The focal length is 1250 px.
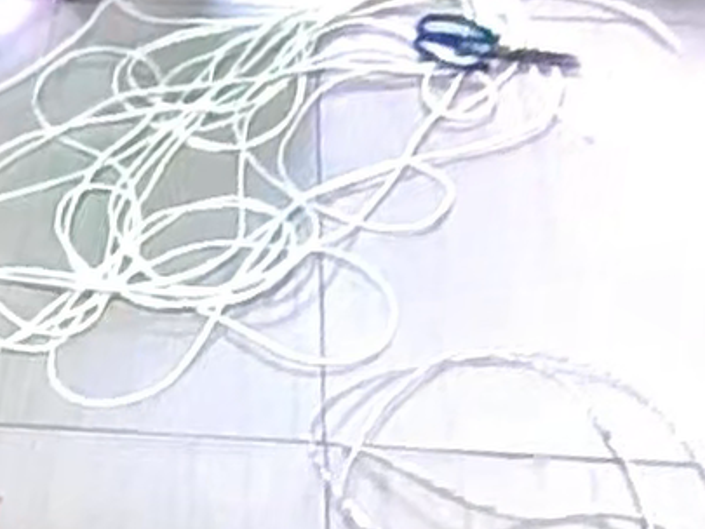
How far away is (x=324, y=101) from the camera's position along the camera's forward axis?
4.293 feet

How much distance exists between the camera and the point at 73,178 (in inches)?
46.34

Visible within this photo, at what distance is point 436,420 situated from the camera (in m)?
1.049

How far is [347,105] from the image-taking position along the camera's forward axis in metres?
1.321

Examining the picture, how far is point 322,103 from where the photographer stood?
1.309m

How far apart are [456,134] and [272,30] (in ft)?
0.774

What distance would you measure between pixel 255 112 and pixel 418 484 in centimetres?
45.5

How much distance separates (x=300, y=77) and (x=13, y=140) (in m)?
0.311

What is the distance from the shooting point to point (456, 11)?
1.434 meters

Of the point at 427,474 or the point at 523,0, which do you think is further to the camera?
the point at 523,0

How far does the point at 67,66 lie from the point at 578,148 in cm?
52.7

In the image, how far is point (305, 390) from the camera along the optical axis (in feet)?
3.463

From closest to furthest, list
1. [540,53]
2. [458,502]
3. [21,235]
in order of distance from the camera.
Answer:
[458,502]
[21,235]
[540,53]

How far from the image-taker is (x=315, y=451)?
3.320 ft

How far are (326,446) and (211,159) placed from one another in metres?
0.355

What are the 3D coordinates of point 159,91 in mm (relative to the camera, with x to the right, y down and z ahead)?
(-196, -176, 1264)

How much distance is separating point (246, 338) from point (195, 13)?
473 mm

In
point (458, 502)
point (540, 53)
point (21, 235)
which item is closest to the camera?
point (458, 502)

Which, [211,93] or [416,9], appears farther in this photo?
[416,9]

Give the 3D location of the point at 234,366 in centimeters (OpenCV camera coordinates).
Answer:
(-10.0, 8.6, 105.8)

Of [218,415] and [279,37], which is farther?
[279,37]

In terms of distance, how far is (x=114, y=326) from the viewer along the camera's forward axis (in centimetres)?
107.5

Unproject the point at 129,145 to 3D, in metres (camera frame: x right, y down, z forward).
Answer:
(-0.221, -0.119, 1.231)
